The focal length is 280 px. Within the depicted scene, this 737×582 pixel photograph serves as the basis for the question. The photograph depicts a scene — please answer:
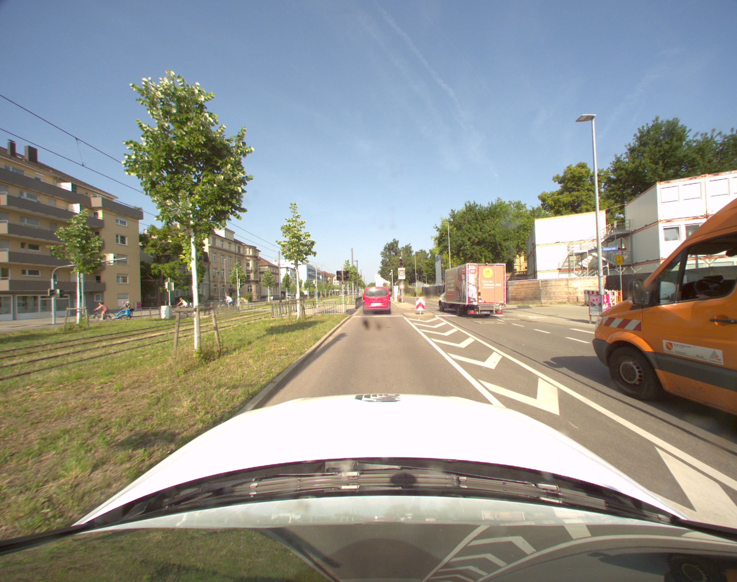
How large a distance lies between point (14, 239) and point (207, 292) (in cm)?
3355

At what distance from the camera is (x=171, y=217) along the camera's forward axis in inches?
226

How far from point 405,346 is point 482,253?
1584 inches

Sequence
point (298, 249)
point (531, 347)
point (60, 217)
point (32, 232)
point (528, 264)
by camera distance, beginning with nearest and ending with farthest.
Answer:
point (531, 347), point (298, 249), point (32, 232), point (60, 217), point (528, 264)

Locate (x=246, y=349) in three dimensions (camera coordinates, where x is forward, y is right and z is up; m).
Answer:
(7.05, -3.25, -1.52)

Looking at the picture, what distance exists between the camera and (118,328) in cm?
1563

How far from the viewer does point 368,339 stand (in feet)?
28.5

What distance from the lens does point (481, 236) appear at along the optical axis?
4256 cm

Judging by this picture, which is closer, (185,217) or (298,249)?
(185,217)

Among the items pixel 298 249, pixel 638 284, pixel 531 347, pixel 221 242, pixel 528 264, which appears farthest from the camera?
pixel 221 242

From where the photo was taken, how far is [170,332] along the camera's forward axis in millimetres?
13009

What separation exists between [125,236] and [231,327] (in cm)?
4025

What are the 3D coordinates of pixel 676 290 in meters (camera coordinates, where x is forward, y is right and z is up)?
(3.32, 3.64, -0.01)

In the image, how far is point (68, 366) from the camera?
6610mm

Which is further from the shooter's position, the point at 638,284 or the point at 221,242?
the point at 221,242

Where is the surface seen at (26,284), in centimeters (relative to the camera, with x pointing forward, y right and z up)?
(2814, -3545, 49)

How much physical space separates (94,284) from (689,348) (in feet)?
165

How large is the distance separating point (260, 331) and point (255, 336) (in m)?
1.74

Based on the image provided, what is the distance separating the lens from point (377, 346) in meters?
7.66

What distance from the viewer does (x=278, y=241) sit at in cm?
1494

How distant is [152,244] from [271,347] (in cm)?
4948

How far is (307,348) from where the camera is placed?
6.99 meters

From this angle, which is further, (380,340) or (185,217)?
(380,340)
